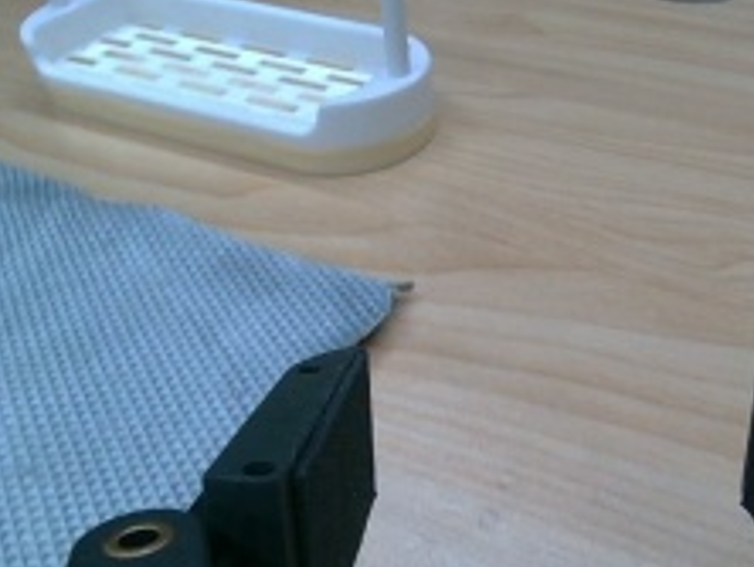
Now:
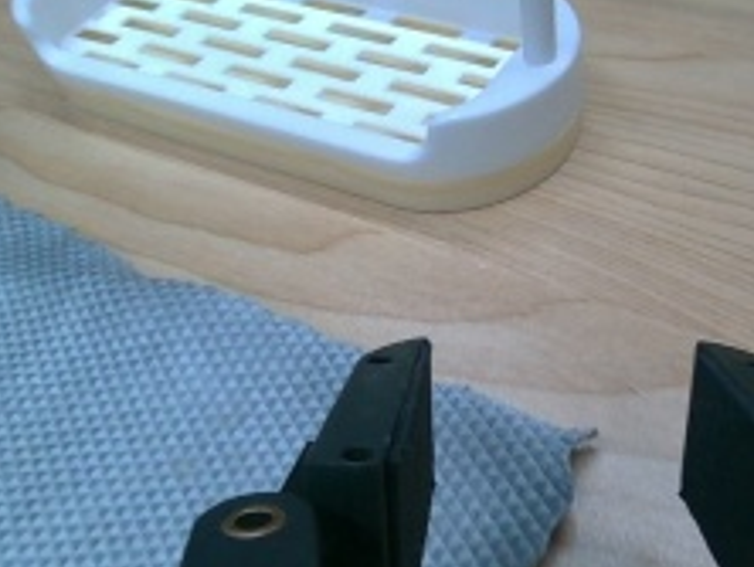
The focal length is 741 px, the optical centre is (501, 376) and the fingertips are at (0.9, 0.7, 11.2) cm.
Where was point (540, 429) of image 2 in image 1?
[374, 281]
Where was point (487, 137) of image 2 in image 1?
[360, 118]
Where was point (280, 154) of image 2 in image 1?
[212, 135]
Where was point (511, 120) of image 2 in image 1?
[377, 108]
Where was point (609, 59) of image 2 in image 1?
[461, 95]
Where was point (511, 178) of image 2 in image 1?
[378, 153]
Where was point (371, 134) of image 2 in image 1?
[281, 120]
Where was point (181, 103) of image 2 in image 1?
[142, 99]
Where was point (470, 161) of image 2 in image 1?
[349, 135]
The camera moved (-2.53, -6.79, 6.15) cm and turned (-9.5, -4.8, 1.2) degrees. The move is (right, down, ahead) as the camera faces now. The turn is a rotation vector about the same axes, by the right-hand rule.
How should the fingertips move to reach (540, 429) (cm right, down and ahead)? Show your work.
Match in image 1: (374, 281)
Lens distortion: small
Without the rotation = (374, 281) rotated by (9.5, 4.8, -1.2) degrees = (431, 156)
Shift in y = 156 - 429 = -273 px
Pixels from centre = 156 - 376 = -220 px
Depth = (focal length * move down - pixels from centre * move ahead) / shift = (741 * (-6.79) - (-220) * 6.15) / (-273) = (-5031.39 - (-1353)) / (-273) = -3678.39 / (-273) = 13.5 cm
Right of the camera = (x - centre x) * depth / focal length = (540 - 501) * 13.5 / 741 = 0.7 cm
Down from the camera = (y - centre y) * depth / focal length = (429 - 376) * 13.5 / 741 = 1.0 cm
Offset = (right, down, depth) - fingertips = (0.7, 1.0, 13.5) - (0.9, 0.7, 11.2) = (-0.2, 0.3, 2.3) cm
Would the fingertips close on that exact spot? no
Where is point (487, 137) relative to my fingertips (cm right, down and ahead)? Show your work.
Match in image 1: (360, 118)
Lens distortion: small
Without the rotation = (360, 118) rotated by (9.5, 4.8, -1.2) degrees = (408, -22)
Shift in y = -22 - 137 = -159 px
Pixels from centre = -22 - 376 = -398 px
Depth = (focal length * move down - pixels from centre * move ahead) / shift = (741 * (-6.79) - (-398) * 6.15) / (-159) = (-5031.39 - (-2447.7)) / (-159) = -2583.69 / (-159) = 16.2 cm
Right of the camera = (x - centre x) * depth / focal length = (487 - 501) * 16.2 / 741 = -0.3 cm
Down from the camera = (y - centre y) * depth / focal length = (137 - 376) * 16.2 / 741 = -5.2 cm
Offset = (right, down, depth) - fingertips = (-0.3, -5.2, 16.2) - (0.9, 0.7, 11.2) = (-1.2, -5.9, 5.0) cm
Would the fingertips close on that exact spot? no
